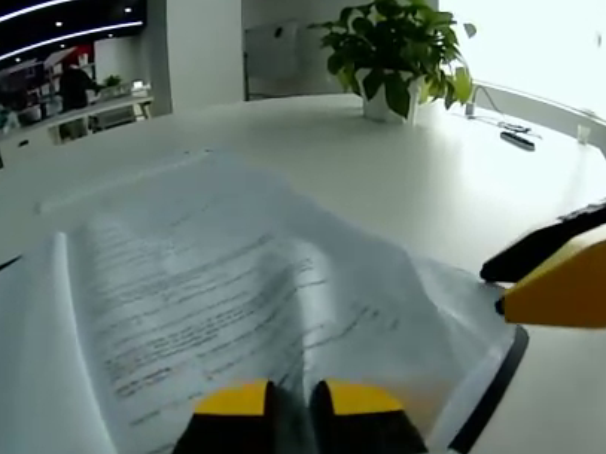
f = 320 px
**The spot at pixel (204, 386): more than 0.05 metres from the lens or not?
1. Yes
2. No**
1

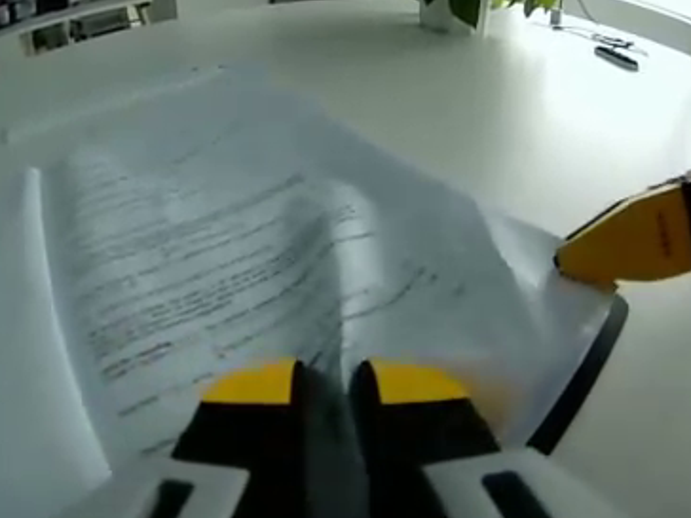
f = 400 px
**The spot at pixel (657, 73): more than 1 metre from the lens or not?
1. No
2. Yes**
1

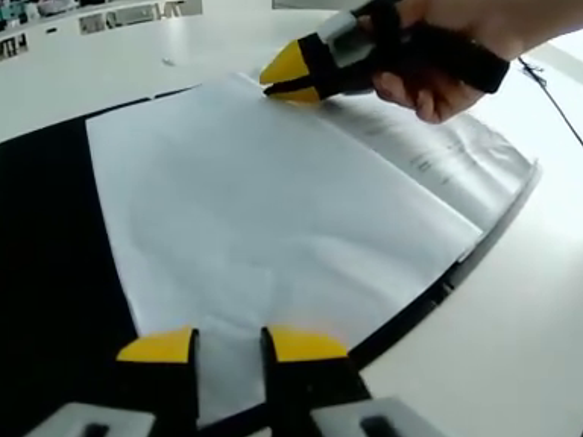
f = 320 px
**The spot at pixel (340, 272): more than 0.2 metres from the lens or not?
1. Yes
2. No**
2

